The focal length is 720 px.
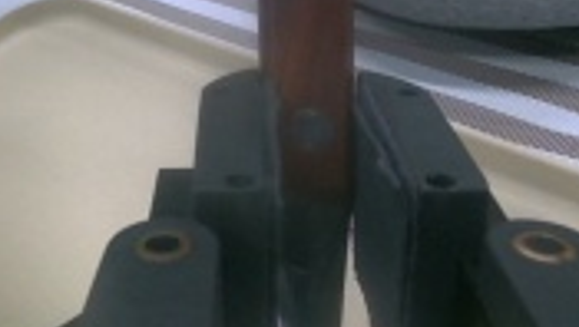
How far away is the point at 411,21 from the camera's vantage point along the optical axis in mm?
264

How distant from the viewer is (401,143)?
0.085 meters

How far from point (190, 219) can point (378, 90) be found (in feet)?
0.115

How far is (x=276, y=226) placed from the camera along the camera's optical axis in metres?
0.079

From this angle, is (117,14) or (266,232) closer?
(266,232)

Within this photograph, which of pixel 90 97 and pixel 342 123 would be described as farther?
pixel 90 97

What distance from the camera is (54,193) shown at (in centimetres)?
26.0

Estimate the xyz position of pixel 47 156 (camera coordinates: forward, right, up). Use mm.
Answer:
(275, -94, 3)

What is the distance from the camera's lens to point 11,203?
0.260 meters

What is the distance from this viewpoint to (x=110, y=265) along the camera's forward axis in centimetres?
6.8

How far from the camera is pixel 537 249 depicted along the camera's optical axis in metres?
0.076

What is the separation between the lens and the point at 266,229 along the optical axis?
78 millimetres

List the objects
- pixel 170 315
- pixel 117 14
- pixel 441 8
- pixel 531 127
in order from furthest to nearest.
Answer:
pixel 117 14 → pixel 441 8 → pixel 531 127 → pixel 170 315

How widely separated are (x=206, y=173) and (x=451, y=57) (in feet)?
0.696

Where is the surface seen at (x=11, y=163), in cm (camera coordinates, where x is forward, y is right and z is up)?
(27.8, -11.0, 0.0)

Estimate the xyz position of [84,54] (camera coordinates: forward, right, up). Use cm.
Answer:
(32.6, -9.6, 5.1)

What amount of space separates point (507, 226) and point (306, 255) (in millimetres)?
28

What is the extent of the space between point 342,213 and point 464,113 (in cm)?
16.7

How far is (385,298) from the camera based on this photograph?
0.279 feet

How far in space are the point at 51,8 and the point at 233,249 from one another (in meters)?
0.313

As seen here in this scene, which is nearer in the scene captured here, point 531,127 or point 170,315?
point 170,315

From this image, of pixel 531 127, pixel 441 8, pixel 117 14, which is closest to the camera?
pixel 531 127
